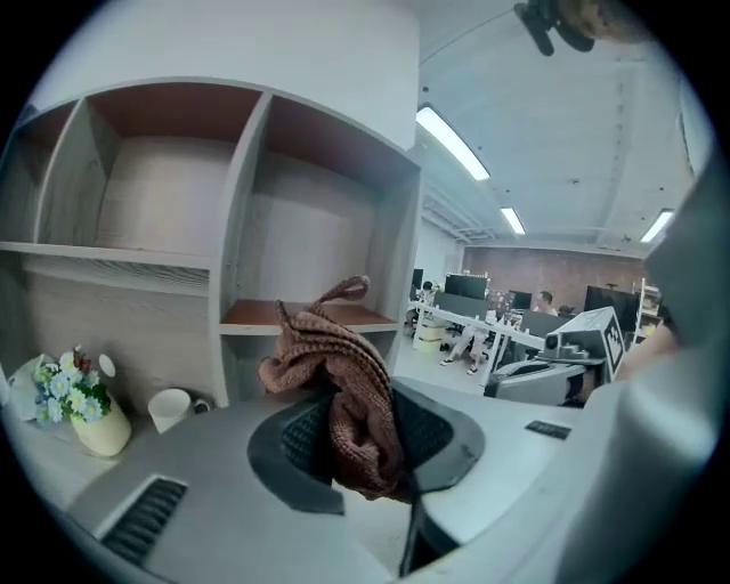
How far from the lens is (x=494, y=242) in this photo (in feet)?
11.67

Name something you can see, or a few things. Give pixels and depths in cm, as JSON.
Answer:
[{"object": "cloth", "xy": [330, 359], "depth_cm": 8.6}, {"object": "open shelf cells", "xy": [301, 253], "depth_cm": 31.2}]

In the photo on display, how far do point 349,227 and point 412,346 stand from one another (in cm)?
277.3

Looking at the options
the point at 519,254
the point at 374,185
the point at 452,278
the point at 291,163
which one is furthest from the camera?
the point at 519,254

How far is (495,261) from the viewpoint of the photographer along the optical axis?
3.59 meters

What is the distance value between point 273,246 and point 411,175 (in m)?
0.28

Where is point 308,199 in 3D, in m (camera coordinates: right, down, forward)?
(-0.109, -0.179, 0.297)

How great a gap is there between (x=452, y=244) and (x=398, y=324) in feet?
14.56

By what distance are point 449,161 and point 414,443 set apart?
115.79 inches

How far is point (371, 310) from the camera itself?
12.98 inches

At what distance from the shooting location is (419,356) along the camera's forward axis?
246.0 centimetres

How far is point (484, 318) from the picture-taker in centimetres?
197.5

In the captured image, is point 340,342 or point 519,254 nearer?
point 340,342

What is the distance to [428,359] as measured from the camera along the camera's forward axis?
7.817 feet

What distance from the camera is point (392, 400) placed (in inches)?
3.41

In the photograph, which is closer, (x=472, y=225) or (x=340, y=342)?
(x=340, y=342)

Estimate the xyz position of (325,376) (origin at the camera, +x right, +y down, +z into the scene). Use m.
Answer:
(-0.023, 0.048, 0.091)

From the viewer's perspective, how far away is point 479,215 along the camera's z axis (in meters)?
3.15
